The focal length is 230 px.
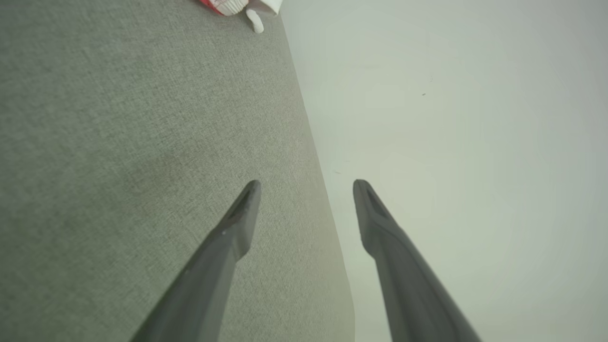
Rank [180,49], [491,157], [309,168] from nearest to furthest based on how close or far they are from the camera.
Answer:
[180,49]
[309,168]
[491,157]

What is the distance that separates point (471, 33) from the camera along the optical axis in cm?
46.3

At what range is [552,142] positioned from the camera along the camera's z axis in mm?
528

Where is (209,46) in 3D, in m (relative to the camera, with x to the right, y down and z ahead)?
(-0.074, -0.105, 0.175)

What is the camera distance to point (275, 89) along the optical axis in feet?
0.919

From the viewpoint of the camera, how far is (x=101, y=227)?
0.106 meters

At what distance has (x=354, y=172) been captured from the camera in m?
0.673

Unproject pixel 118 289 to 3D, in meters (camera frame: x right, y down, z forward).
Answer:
(-0.093, 0.054, 0.111)

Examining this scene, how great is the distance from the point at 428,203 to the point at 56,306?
2.471ft

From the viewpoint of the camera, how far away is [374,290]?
2.984 feet

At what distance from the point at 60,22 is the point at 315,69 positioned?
52.3cm

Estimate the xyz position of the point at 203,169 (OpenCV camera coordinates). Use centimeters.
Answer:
(-7.1, -0.9, 16.2)

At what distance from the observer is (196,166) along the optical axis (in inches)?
6.19

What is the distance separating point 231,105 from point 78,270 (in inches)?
5.80

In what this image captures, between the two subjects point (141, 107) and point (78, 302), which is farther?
point (141, 107)

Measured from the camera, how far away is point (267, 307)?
220mm

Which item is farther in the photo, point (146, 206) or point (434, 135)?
point (434, 135)

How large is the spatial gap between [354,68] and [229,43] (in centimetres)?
41.2

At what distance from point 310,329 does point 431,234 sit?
0.578 meters

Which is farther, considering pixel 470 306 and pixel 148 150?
pixel 470 306

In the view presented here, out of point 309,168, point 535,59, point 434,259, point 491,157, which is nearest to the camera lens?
point 309,168

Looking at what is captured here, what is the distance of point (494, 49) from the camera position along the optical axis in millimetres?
467

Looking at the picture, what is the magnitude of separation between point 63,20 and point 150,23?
1.82 inches
